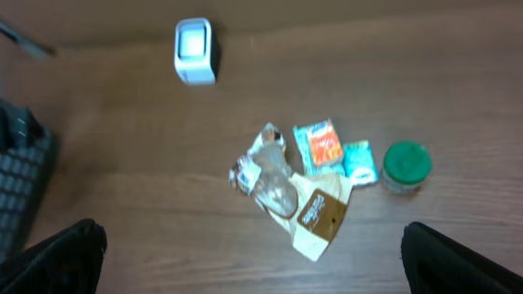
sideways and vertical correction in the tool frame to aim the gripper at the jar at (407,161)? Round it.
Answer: Right 9in and down 6in
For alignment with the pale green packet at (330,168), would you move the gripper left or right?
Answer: Right
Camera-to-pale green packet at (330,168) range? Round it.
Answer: 21in
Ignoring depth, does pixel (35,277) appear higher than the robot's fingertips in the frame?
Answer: No
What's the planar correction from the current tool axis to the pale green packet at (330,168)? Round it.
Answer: Right 5in and down 8in
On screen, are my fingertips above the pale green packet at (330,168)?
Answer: No
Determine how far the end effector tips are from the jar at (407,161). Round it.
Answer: 17in
